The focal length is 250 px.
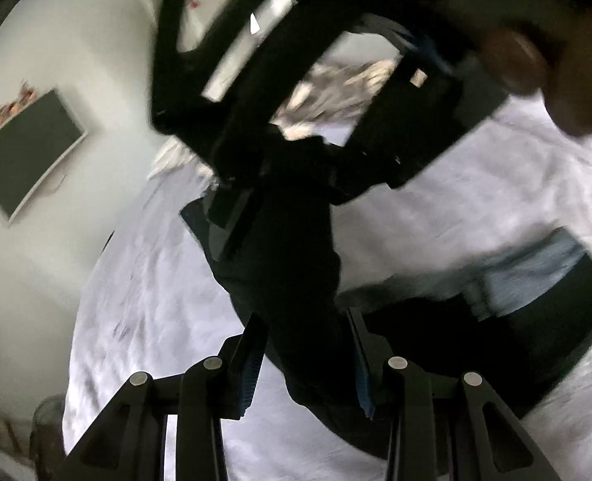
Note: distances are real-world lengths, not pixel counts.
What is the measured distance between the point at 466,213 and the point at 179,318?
46.6 cm

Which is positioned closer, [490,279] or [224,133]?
[224,133]

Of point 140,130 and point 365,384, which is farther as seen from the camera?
point 140,130

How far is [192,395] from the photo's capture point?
0.061 m

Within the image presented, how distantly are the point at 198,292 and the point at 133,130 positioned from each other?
1631mm

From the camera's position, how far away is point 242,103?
6.0cm

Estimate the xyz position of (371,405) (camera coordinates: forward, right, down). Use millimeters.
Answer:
(67, 24, 53)

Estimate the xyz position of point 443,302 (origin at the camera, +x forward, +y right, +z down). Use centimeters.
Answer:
(24.1, 16.2, 6.7)

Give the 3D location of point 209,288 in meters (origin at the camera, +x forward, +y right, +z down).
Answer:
(0.376, -0.135, 0.073)

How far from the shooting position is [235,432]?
0.223 metres

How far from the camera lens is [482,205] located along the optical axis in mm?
310

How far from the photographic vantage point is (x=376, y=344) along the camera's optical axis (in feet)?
0.295

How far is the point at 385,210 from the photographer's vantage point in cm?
36.6

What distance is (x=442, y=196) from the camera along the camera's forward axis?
0.345 metres

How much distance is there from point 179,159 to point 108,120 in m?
1.104

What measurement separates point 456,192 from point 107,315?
697mm

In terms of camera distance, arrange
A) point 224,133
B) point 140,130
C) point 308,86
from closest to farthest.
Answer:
point 224,133, point 308,86, point 140,130

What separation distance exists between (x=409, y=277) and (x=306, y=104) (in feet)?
1.767

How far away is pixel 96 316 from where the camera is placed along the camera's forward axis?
0.415 metres

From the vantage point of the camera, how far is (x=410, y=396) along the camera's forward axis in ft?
0.193

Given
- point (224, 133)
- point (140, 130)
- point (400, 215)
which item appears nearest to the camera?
point (224, 133)

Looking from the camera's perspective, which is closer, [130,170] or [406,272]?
[406,272]

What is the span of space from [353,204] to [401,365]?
33.8 centimetres
